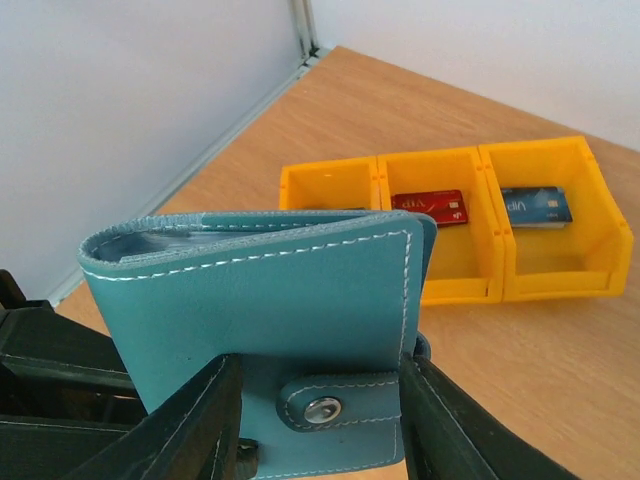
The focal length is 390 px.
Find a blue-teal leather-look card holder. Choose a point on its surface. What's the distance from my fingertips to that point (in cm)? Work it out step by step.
Where the fingertips would meet: at (319, 376), depth ≈ 9.5 cm
Blue-teal leather-look card holder: at (310, 294), depth ≈ 8.2 cm
Forward = object depth - fingertip depth = 8.2 - 9.5 = -1.3 cm
Right of the fingertips ≈ -0.2 cm
Down from the fingertips ≈ -2.2 cm
Straight-line distance = √(forward² + right² + down²) = √((-1.3)² + (-0.2)² + (-2.2)²) = 2.6 cm
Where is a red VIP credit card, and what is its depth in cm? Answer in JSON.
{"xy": [443, 205], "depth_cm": 50.6}
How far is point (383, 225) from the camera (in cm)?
7.6
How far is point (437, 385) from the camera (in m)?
0.073
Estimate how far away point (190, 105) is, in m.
0.633
